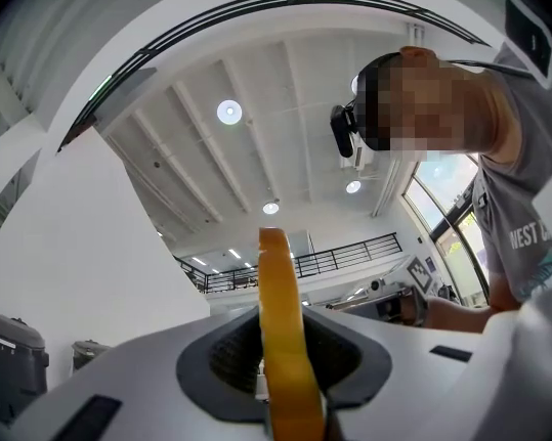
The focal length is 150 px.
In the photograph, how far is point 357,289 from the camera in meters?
6.26

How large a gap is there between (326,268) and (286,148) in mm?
4391

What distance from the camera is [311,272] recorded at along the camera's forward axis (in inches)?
209.13

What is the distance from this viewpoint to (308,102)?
3.73 m

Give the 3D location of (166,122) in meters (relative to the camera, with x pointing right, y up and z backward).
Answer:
(-3.228, 2.993, -3.651)

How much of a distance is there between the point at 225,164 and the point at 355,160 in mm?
4127

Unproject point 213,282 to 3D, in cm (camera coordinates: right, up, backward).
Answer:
(-269.0, -266.1, -603.4)

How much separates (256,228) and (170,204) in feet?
12.74

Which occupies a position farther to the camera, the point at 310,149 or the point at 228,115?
the point at 310,149

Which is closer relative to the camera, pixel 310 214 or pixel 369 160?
pixel 369 160

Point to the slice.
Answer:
(282, 351)

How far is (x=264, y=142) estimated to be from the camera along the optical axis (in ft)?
15.39

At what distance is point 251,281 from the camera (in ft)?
19.13

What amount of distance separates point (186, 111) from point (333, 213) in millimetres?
6334

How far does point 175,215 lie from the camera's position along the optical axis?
6362 mm

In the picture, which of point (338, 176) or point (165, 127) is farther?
point (338, 176)

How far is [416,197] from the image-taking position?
13.491 feet

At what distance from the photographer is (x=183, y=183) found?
5.35 meters
